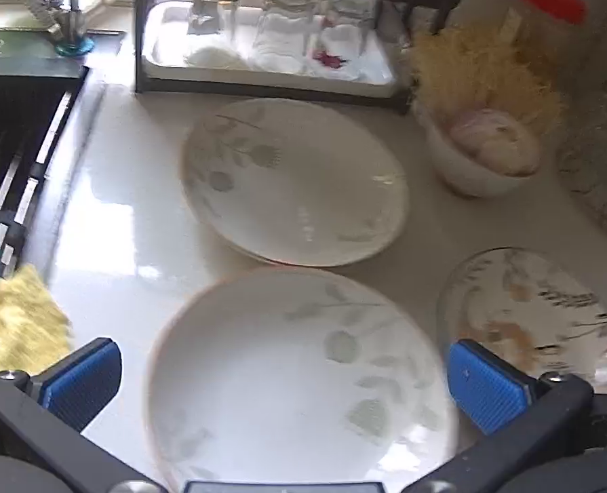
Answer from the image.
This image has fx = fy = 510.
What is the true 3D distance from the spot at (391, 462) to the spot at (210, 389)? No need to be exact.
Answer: approximately 0.12 m
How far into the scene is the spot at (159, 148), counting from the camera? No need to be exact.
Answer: approximately 0.42 m
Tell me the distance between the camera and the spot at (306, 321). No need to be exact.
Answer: approximately 0.34 m
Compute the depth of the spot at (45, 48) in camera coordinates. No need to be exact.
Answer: approximately 0.48 m
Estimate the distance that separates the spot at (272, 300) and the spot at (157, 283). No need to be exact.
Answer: approximately 0.08 m
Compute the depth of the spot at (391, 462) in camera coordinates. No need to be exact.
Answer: approximately 0.29 m
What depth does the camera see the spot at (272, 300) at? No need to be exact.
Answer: approximately 0.33 m
